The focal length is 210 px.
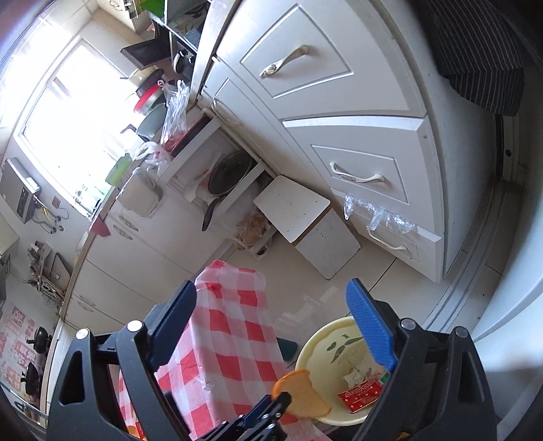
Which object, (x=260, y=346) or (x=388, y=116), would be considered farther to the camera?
(x=260, y=346)

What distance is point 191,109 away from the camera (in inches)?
30.21

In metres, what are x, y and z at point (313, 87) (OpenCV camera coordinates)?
(0.057, -0.190, 0.232)

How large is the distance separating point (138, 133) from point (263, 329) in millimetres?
1080

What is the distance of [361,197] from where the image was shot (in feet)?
1.383

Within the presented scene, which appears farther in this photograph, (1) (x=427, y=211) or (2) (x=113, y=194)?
(2) (x=113, y=194)

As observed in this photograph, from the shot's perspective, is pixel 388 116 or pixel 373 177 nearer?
pixel 388 116

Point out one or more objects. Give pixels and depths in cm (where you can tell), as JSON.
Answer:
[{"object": "bin", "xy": [325, 336], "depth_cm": 38.1}, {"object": "peel", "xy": [302, 395]}]

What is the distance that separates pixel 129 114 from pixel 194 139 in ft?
3.370

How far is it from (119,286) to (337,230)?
4.291 feet

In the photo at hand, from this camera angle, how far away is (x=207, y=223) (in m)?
0.829

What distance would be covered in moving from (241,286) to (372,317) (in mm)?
524

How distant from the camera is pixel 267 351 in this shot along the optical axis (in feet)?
1.455

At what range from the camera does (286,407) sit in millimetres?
159

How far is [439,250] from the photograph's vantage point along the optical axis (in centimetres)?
29.4

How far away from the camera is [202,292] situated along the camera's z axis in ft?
1.484

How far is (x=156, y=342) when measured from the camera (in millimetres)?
65

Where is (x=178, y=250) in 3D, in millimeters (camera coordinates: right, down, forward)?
(-539, 134, 1126)
